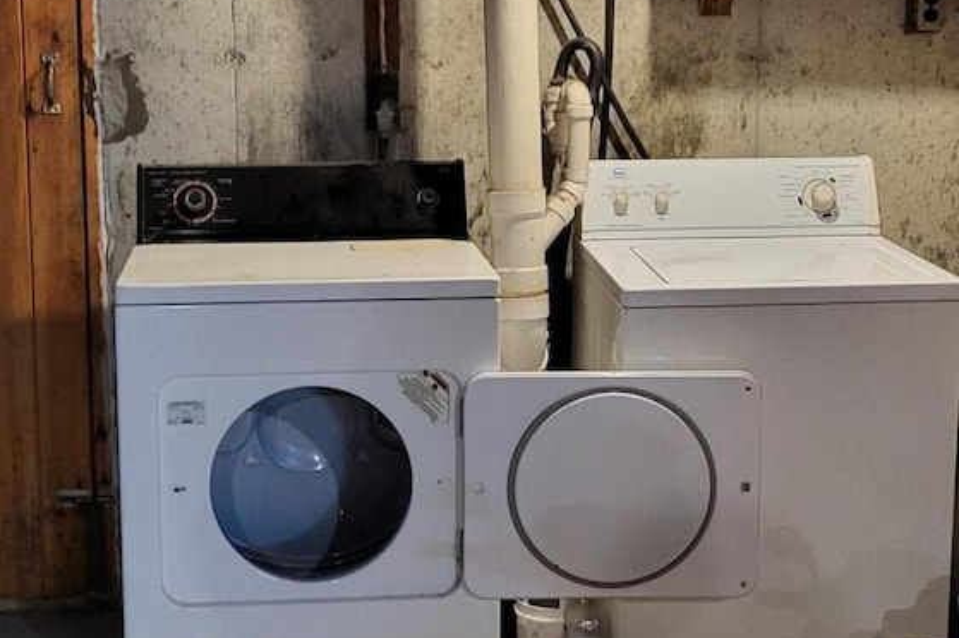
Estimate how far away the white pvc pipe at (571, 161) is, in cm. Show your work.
Endpoints: (568, 77), (569, 226)
True span: about 31.4 cm
Span in the image = sqrt((569 - 568)^2 + (226 - 77)^2) = 149 px
Focal length: about 1590 px
Distance = focal length * true span / span in the image = 1590 * 31.4 / 149 = 335.1 cm
